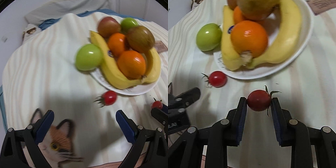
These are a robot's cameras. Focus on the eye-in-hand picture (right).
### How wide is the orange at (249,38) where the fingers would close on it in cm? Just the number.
4.8

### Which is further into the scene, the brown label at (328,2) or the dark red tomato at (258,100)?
brown label

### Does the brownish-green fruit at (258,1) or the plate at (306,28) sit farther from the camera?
plate

